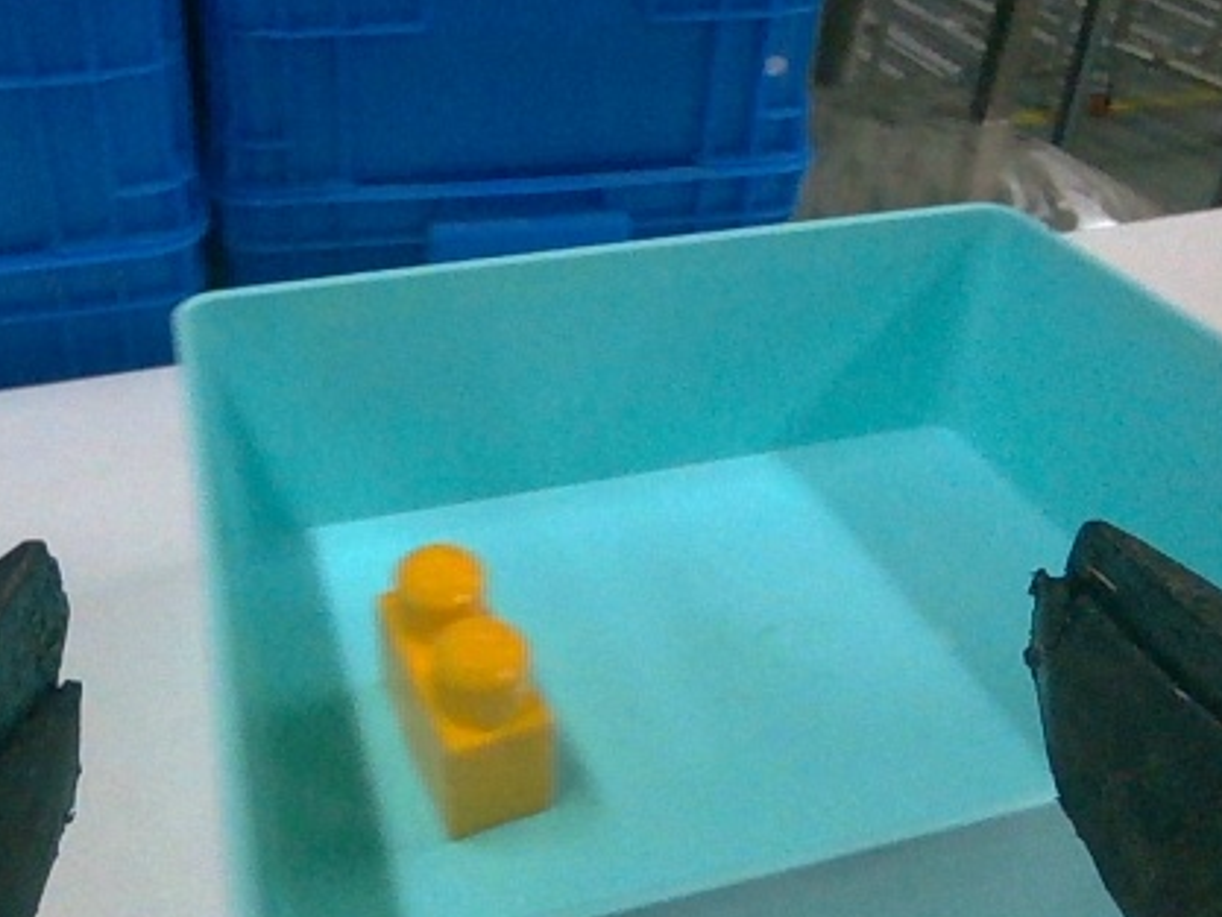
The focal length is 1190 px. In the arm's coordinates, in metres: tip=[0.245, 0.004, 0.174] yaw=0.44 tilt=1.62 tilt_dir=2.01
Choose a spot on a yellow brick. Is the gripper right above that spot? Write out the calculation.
Yellow brick: pixel (464, 689)
Going straight down, the gripper lands: below the picture
Offset right in the picture ≈ -0.007 m
Offset up in the picture ≈ 0.146 m
Picture right, in the arm's axes = (cos(yaw), sin(yaw)) = (cos(0.44), sin(0.44)) = (0.905, 0.426)
Picture up, in the arm's axes = (-sin(yaw), cos(yaw)) = (-0.426, 0.905)
Move = offset right × picture right + offset up × picture up = -0.007 × (0.905, 0.426) + 0.146 × (-0.426, 0.905) = (-0.069, 0.129) m
New position = tip + move = (0.245, 0.004) + (-0.069, 0.129) = (0.176, 0.133) m
Length of the move = √((-0.069)² + 0.129²) = 0.146 m
Lined up (within 0.02 m)? 0.146 ≥ 0.02, so no
